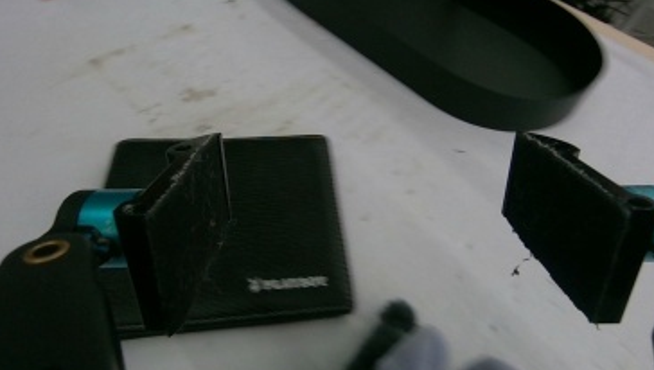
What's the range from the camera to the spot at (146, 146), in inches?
8.2 inches

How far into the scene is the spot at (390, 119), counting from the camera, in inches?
10.0 inches

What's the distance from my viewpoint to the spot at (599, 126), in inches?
10.7 inches

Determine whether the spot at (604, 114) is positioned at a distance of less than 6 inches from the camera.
No

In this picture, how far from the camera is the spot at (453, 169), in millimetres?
233 millimetres

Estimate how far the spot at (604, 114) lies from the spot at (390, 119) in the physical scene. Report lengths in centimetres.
16.5 centimetres

